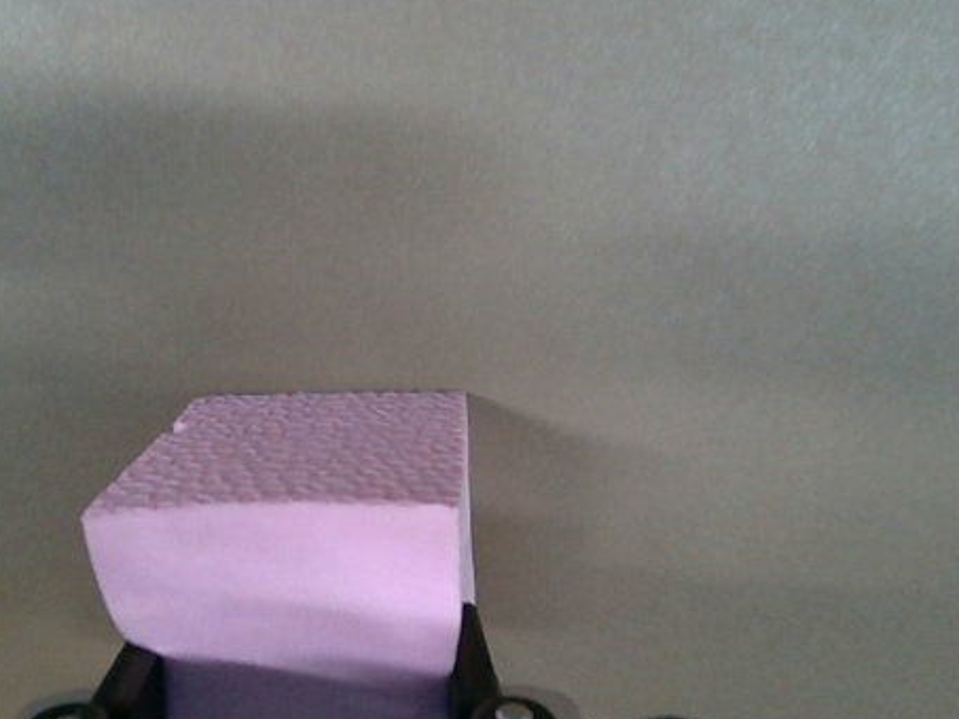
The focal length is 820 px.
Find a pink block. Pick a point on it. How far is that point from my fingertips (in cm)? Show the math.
Where the fingertips would meet: at (311, 641), depth ≈ 16.4 cm
Pink block: at (282, 546), depth ≈ 12.1 cm
Forward = object depth - fingertip depth = 12.1 - 16.4 = -4.3 cm
Right of the fingertips ≈ -0.1 cm
Down from the fingertips ≈ -3.0 cm
Distance = sqrt(forward^2 + right^2 + down^2) = sqrt((-4.3)^2 + (-0.1)^2 + (-3.0)^2) = 5.2 cm
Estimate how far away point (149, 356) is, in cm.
18.2
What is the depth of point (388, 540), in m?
0.12
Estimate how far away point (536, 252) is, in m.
0.17
